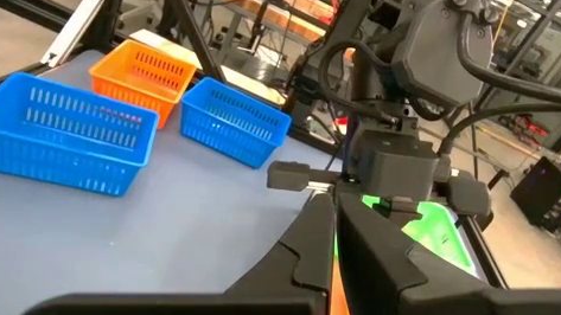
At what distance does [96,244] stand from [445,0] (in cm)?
33.8

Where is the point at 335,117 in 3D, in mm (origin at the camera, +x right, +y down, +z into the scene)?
(97, -70, 713)

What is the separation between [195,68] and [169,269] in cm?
36.2

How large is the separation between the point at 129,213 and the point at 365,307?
0.37m

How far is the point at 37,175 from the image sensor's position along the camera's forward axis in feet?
1.28

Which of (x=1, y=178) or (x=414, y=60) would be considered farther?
(x=1, y=178)

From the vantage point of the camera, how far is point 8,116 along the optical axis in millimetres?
426

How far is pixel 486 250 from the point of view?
623mm

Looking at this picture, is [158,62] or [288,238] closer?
[288,238]

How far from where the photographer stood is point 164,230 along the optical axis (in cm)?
41.2

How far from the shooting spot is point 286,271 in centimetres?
6.9

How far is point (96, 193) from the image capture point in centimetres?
41.5

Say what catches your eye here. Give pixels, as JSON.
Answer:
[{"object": "orange strip", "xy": [337, 293]}]

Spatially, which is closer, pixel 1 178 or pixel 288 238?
pixel 288 238

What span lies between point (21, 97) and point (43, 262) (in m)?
0.20

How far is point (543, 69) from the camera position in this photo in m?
3.41

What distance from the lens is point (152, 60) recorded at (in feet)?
2.11

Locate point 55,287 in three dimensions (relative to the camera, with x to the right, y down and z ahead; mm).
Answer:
(-173, 100, 319)
